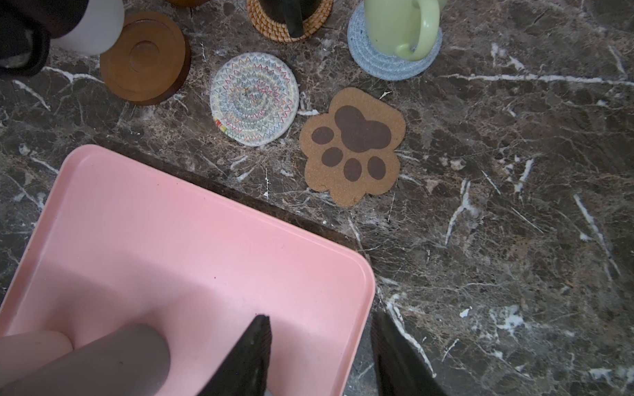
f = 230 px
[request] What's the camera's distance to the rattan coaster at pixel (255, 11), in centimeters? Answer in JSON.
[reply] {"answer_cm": 28.3}
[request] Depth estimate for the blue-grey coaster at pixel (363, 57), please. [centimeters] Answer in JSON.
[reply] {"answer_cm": 26.6}
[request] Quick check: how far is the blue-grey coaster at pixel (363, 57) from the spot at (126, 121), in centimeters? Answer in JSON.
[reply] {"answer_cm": 29.7}
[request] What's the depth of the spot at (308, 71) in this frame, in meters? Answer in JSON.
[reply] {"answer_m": 0.276}
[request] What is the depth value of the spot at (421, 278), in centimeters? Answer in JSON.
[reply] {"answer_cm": 24.6}
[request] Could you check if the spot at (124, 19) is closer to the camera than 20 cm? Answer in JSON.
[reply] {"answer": false}
